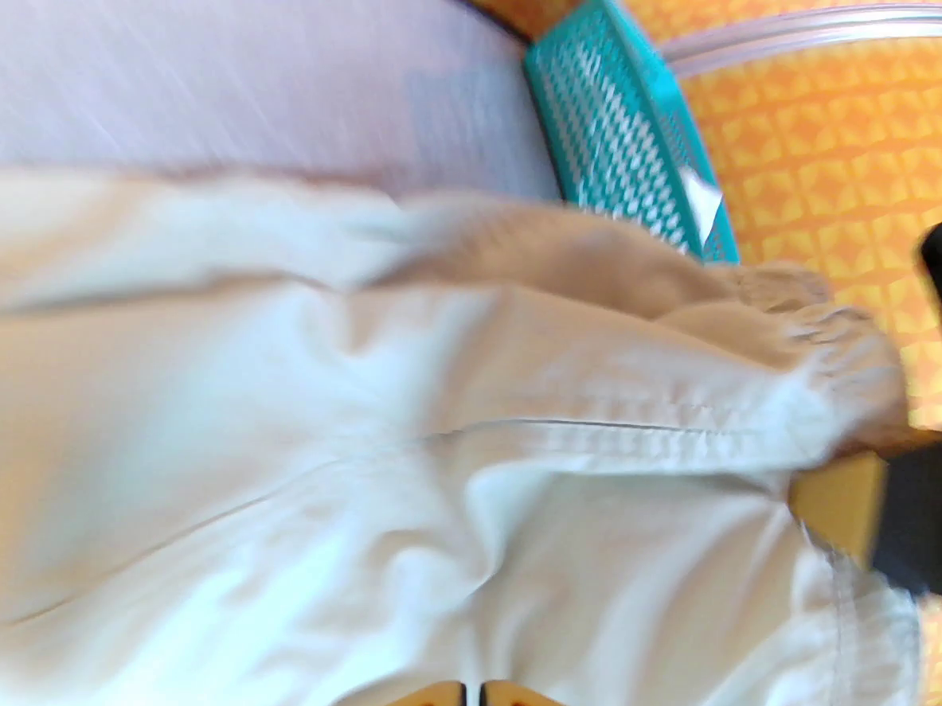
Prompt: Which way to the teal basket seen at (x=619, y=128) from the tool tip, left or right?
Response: From what I can see, right.

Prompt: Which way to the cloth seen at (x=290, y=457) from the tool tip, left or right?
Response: From what I can see, left.

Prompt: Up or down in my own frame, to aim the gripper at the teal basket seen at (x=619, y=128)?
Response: It's up.

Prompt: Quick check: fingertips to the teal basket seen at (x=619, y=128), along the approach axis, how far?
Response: Approx. 13.1 inches.

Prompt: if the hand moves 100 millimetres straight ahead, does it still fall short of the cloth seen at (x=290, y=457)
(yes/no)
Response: no

